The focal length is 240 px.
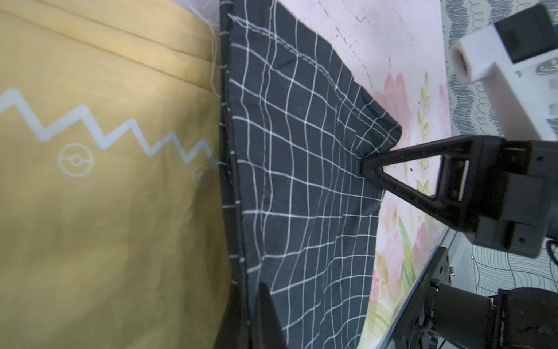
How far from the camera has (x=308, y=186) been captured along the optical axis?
0.494ft

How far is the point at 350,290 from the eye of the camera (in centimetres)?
20.8

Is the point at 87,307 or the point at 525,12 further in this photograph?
the point at 525,12

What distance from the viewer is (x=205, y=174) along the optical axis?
4.39 inches

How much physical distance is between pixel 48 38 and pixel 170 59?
4.0 cm

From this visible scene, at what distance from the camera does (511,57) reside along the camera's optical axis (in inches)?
7.16

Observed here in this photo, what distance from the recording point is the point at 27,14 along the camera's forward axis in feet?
0.202

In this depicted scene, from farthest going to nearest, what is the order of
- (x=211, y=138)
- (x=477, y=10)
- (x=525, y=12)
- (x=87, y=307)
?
(x=477, y=10) > (x=525, y=12) > (x=211, y=138) > (x=87, y=307)

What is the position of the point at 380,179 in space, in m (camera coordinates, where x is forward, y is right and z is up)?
(0.231, 0.088, -0.003)

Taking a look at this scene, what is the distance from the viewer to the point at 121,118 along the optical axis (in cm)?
8.3

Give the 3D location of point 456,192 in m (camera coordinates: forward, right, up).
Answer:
(0.212, 0.137, -0.012)

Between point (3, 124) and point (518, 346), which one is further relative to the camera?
point (518, 346)

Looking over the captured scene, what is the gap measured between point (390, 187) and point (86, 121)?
229 mm

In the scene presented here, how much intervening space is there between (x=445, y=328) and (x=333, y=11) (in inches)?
14.55

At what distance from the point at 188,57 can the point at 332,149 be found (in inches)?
4.32

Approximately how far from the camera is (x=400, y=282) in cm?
32.5

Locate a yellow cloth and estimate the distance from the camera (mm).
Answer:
(55, 182), 71 mm

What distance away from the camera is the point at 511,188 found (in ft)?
0.587
